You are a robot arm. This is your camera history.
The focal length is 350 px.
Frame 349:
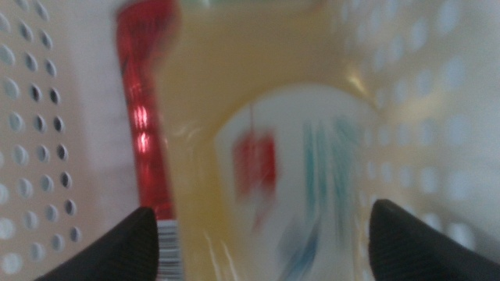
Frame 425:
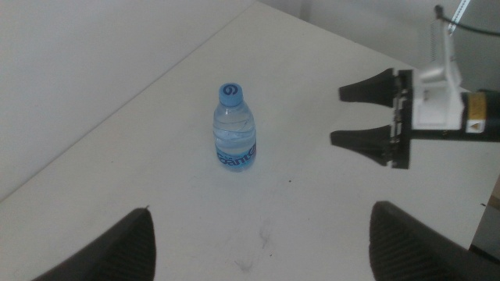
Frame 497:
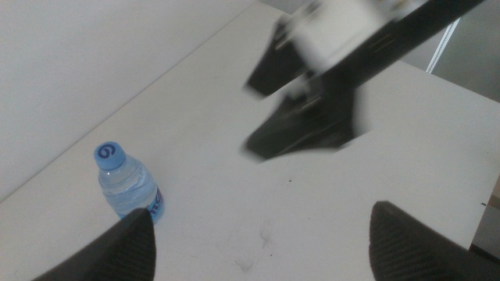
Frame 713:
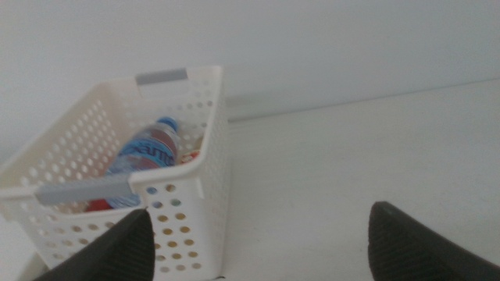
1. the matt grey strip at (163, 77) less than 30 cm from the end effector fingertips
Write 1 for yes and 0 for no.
0
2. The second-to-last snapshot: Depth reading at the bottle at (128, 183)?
Approximately 43.9 cm.
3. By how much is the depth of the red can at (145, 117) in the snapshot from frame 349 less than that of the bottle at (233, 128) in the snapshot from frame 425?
26.6 cm.
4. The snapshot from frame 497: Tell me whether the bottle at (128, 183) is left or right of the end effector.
Left.
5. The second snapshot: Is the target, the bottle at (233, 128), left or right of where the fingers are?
Left.
